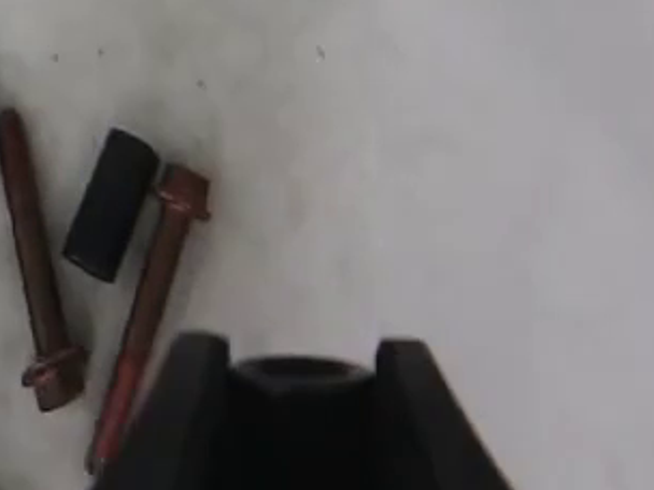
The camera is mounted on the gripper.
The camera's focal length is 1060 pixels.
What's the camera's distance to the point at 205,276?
The depth is 290mm.
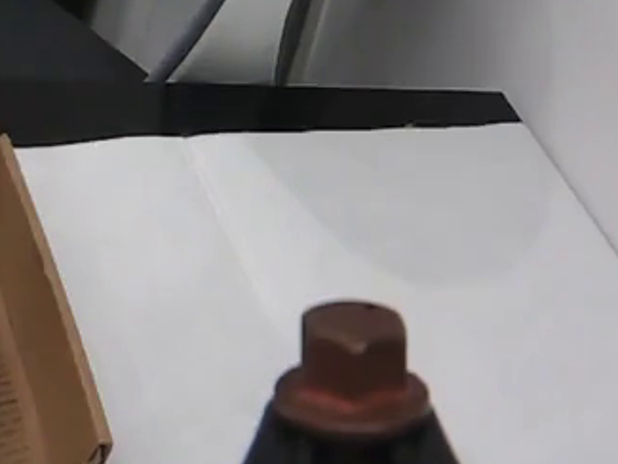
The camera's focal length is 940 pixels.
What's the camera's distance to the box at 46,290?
The depth is 358mm.
